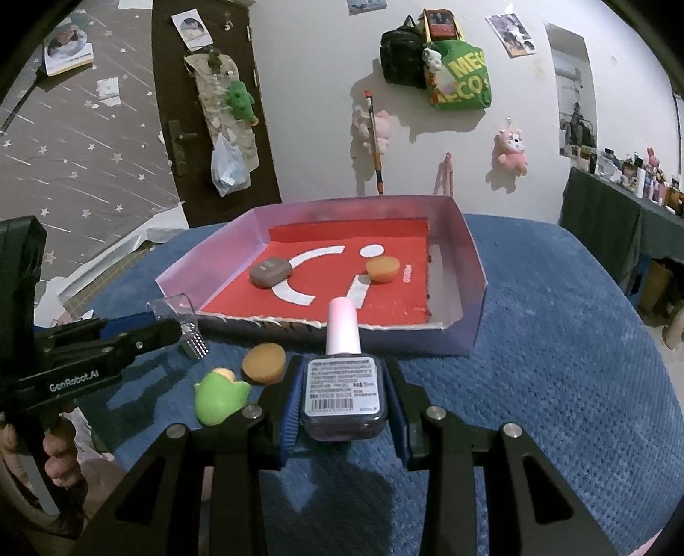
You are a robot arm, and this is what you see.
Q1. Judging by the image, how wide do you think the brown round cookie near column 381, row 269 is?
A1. approx. 3.6 centimetres

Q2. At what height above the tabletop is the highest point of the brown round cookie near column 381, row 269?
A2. approx. 1.8 centimetres

